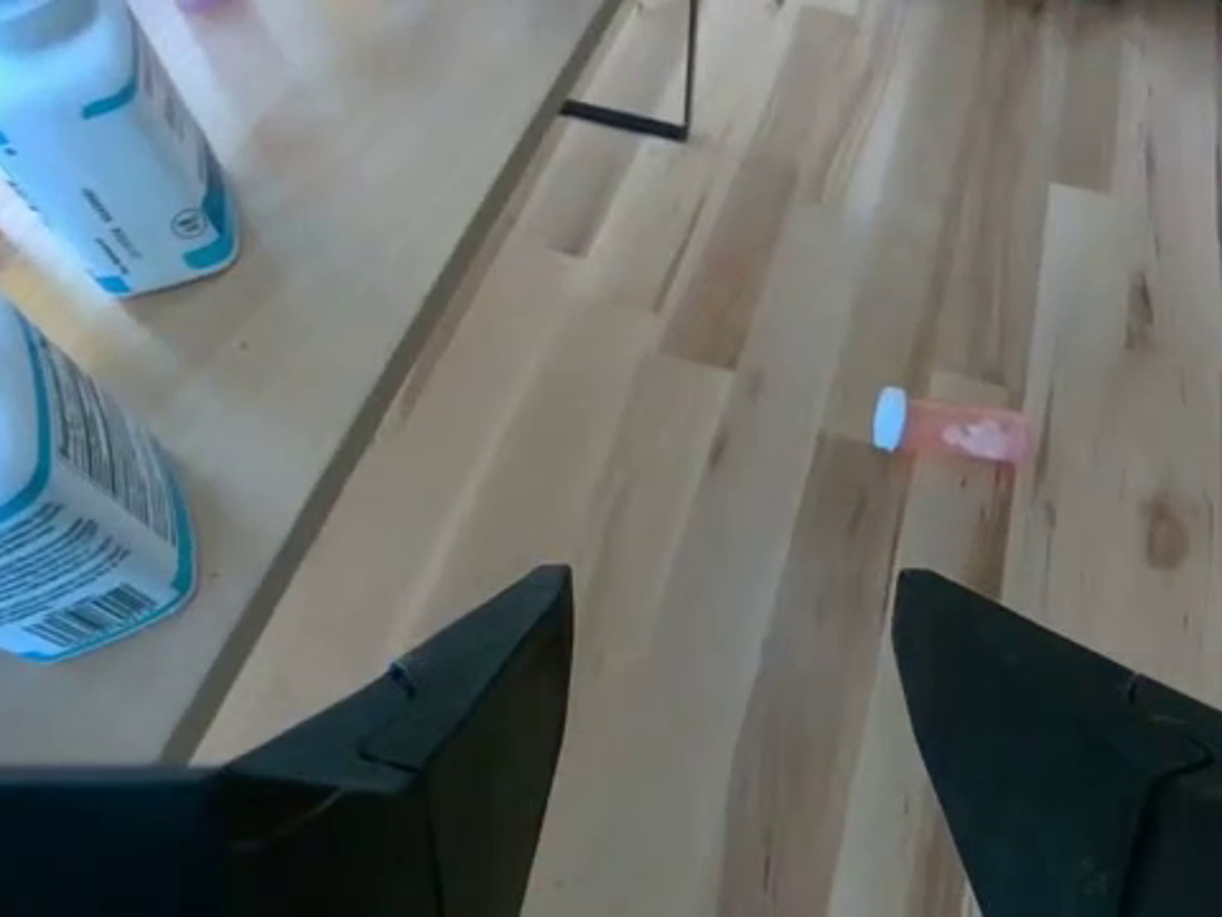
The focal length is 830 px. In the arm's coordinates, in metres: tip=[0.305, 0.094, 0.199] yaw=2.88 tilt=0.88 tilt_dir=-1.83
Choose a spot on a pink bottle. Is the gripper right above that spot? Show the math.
Pink bottle: at (971, 436)
Spot straight below the gripper: (705, 823)
Offset right in the picture ≈ 0.122 m
Offset up in the picture ≈ 0.161 m
Picture right, in the arm's axes = (cos(yaw), sin(yaw)) = (cos(2.88), sin(2.88)) = (-0.966, 0.259)
Picture up, in the arm's axes = (-sin(yaw), cos(yaw)) = (-0.259, -0.966)
Move = offset right * picture right + offset up * picture up = 0.122 * (-0.966, 0.259) + 0.161 * (-0.259, -0.966) = (-0.160, -0.124) m
Goal = tip + move = (0.305, 0.094) + (-0.160, -0.124) = (0.145, -0.030) m
Length of the move = sqrt((-0.160)^2 + (-0.124)^2) = 0.202 m
Lined up (within 0.02 m)? 0.202 >= 0.02, so no
